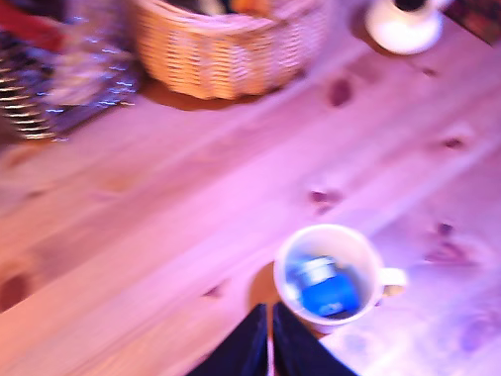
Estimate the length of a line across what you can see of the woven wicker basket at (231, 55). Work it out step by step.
Actual size ≈ 19.5 cm
Opposite edges: (139, 50), (326, 33)
Size in pixels = √((326 - 139)² + (50 - 33)²) = 188 px
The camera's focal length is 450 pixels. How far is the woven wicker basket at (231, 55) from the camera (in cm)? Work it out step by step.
Distance from the camera = focal length · actual size / size in pixels = 450 · 19.5 / 188 = 46.7 cm
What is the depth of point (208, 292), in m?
0.426
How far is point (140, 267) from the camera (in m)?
0.436
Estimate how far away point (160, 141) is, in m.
0.494
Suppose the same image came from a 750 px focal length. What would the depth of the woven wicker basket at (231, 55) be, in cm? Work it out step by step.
Distance from the camera = focal length · actual size / size in pixels = 750 · 19.5 / 188 = 77.8 cm
